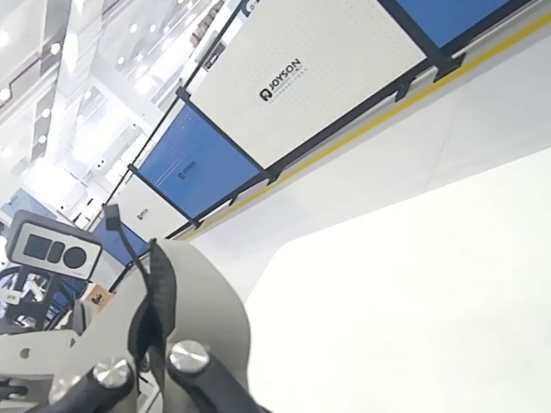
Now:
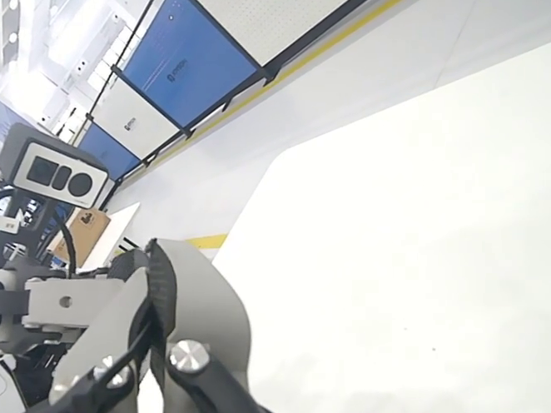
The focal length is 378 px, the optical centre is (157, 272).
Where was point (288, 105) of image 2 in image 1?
[290, 203]
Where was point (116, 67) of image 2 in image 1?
[132, 165]
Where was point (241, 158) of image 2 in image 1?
[248, 249]
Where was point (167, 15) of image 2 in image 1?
[180, 125]
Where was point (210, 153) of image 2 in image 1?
[217, 243]
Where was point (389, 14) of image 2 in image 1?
[377, 130]
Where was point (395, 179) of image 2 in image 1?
[392, 270]
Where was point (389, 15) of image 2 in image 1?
[376, 131]
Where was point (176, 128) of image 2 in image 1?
[185, 219]
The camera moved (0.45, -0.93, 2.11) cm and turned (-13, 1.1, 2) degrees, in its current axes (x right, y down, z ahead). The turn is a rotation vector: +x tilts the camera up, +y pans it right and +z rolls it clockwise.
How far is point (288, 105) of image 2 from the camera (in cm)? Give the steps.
Same point in image 1: (290, 203)
Lens distortion: small
With the camera's turn undone = (290, 203) rotated by (13, -1.1, -2) degrees = (287, 105)
Shift in x = 287 - 288 = -1 px, too small to triangulate
Depth ≈ 240.4 cm
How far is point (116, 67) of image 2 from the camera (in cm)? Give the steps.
Same point in image 1: (132, 165)
Lens distortion: small
With the camera's turn undone = (132, 165) rotated by (13, -1.1, -2) degrees = (116, 65)
Shift in y = 65 - 67 = -2 px, too small to triangulate
Depth ≈ 375.9 cm
